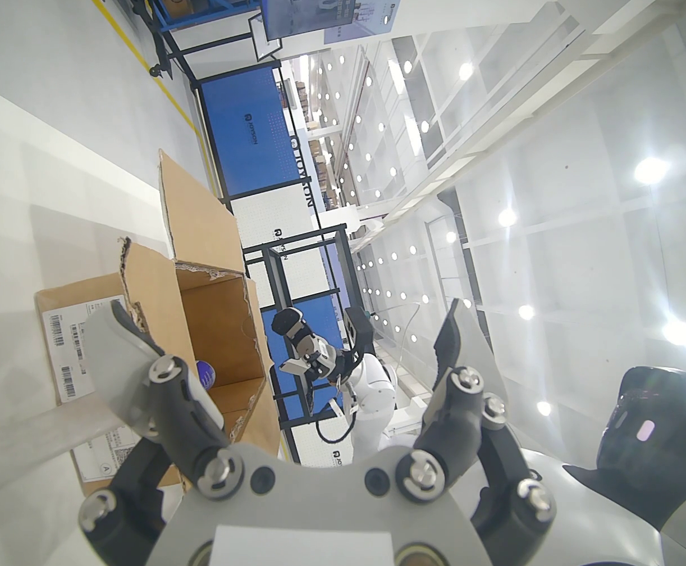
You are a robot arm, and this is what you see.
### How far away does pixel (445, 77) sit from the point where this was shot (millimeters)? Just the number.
4939

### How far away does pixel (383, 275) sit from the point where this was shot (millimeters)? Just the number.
7945

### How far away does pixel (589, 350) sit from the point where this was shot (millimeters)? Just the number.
3808

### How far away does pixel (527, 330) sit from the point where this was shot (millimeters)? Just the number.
4841

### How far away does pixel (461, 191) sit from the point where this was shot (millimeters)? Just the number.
5749

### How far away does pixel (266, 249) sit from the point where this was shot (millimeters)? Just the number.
1107

